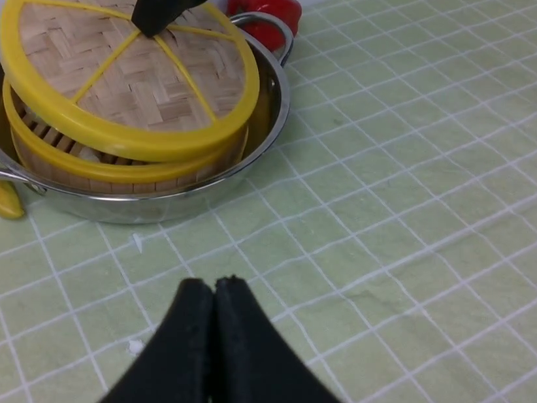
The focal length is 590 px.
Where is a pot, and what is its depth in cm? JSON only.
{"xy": [181, 203], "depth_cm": 47.3}
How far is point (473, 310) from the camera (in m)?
0.46
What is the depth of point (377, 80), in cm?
67.7
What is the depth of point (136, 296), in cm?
44.8
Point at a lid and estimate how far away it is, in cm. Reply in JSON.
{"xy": [144, 96], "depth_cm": 45.1}
